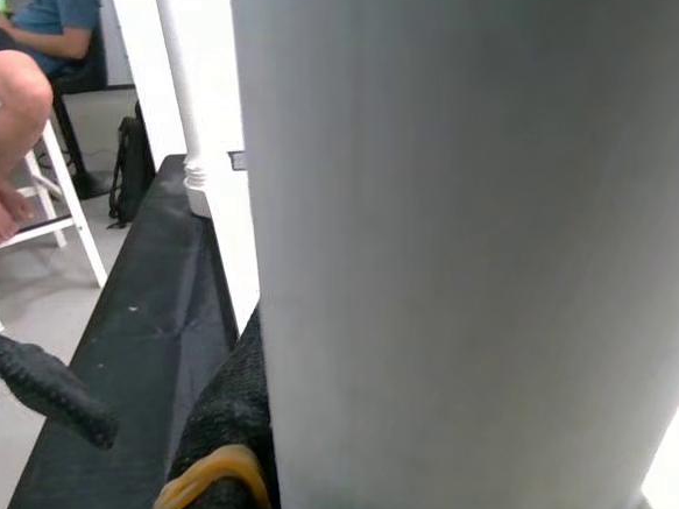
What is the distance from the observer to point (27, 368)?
0.625 feet

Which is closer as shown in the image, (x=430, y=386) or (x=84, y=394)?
(x=430, y=386)

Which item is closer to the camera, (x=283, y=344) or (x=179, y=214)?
(x=283, y=344)

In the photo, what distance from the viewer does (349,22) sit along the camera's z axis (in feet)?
0.13

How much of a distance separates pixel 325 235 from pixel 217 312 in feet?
1.15

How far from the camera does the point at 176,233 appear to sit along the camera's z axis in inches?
19.44

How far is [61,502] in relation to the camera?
24.0 cm

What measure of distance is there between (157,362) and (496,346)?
322 mm

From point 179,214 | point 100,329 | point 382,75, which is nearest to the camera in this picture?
point 382,75

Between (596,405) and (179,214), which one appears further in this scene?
(179,214)

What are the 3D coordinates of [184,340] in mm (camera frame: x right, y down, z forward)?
(-116, 64, 348)

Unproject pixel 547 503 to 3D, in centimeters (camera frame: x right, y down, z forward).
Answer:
(2.6, 3.1, 5.7)

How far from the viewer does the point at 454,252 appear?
44 mm

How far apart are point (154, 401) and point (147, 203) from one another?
0.32m

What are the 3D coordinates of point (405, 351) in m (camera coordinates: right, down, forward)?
(0.007, 0.010, 0.050)

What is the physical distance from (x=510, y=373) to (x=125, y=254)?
45.9 cm

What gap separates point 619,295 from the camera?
0.04 meters

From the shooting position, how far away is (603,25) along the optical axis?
0.04m

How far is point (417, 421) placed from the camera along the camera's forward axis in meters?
0.05

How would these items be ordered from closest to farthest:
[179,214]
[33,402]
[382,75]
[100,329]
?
1. [382,75]
2. [33,402]
3. [100,329]
4. [179,214]

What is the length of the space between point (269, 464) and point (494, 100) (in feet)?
0.17

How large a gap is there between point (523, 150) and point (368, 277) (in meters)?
0.02

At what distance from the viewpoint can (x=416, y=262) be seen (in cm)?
4.6
